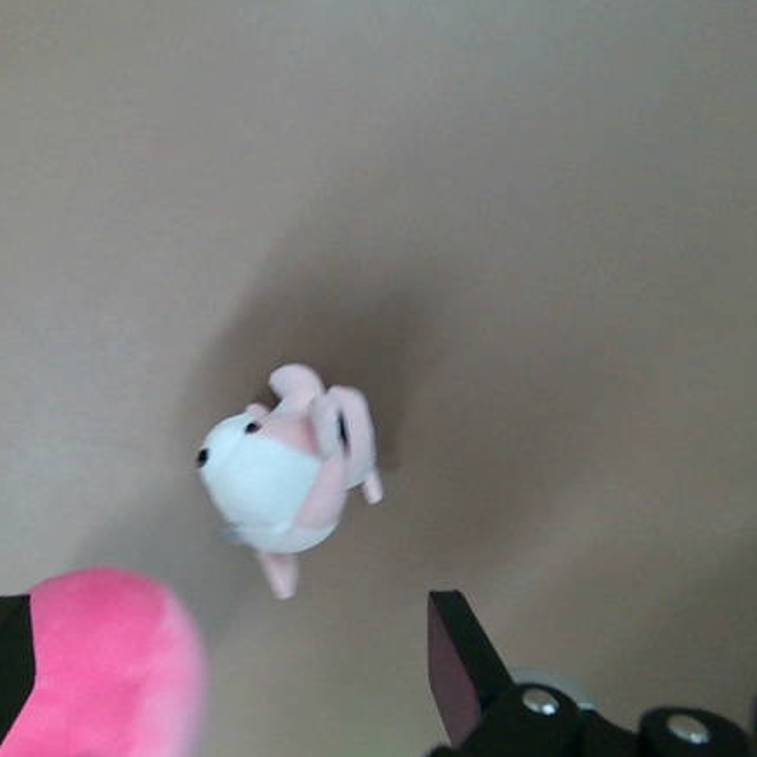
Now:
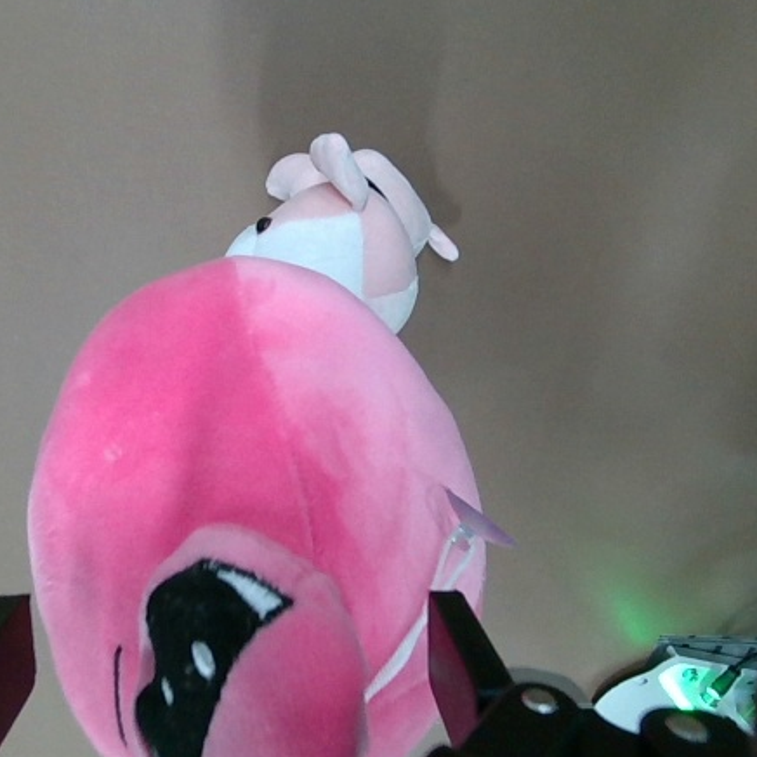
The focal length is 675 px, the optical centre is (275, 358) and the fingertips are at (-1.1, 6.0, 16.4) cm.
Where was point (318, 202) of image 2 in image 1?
[298, 433]
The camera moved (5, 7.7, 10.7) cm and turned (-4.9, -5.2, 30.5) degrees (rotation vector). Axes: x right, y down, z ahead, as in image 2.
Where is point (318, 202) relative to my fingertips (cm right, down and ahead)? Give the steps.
In image 1: (298, 433)
Lens distortion: small
Corrected for the turn = (298, 433) rotated by (4.9, 5.2, -30.5) degrees = (377, 340)
Disparity in y = 340 - 202 = 138 px
Pixels from centre = 340 - 358 = -18 px
Depth = (focal length * move down - pixels from centre * move ahead) / disparity = (675 * 7.7 - (-18) * 10.7) / 138 = (5197.5 - (-192.6)) / 138 = 5390.1 / 138 = 39.1 cm
Right of the camera = (x - centre x) * depth / focal length = (318 - 275) * 39.1 / 675 = 2.5 cm
Down from the camera = (y - centre y) * depth / focal length = (202 - 358) * 39.1 / 675 = -9.0 cm
Offset = (right, down, depth) - fingertips = (2.5, -9.0, 39.1) - (-1.1, 6.0, 16.4) = (3.6, -15.0, 22.7) cm
Would closing now pinch that exact spot? no
